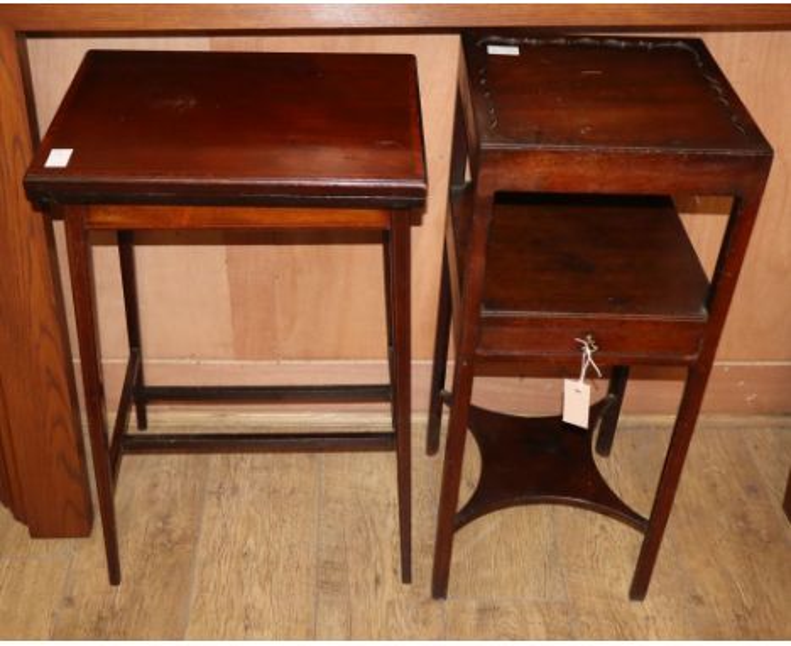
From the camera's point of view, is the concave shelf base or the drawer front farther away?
The concave shelf base.
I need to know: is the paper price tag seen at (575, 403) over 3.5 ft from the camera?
Yes.
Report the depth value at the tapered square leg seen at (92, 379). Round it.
8 ft.
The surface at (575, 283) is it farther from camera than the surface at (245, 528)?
No.
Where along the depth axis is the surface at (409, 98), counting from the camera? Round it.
7 ft.
